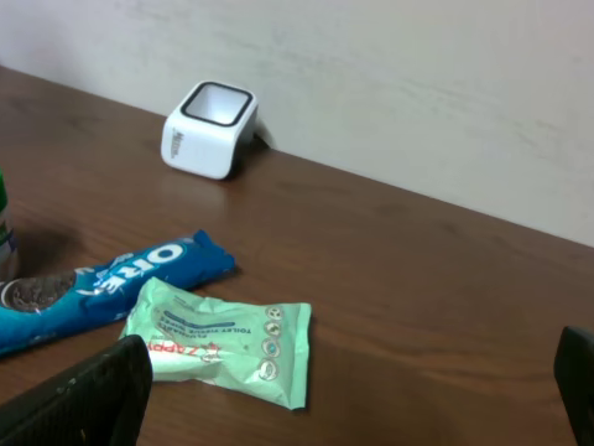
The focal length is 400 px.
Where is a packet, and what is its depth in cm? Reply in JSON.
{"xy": [228, 345], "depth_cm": 25.7}
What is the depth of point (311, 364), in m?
0.301
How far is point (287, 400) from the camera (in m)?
0.256
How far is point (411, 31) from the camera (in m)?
0.518
